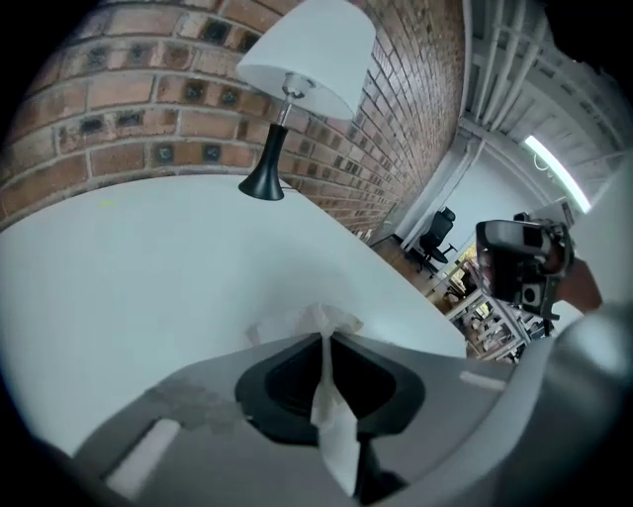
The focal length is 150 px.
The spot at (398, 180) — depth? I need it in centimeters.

112.4 centimeters.

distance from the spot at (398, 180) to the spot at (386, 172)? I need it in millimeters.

356 millimeters.

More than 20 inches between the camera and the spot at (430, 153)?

Yes.

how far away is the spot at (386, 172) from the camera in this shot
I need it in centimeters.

87.1 centimeters.

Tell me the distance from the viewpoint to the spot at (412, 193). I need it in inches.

73.8 inches.

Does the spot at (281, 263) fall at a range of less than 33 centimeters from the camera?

Yes.

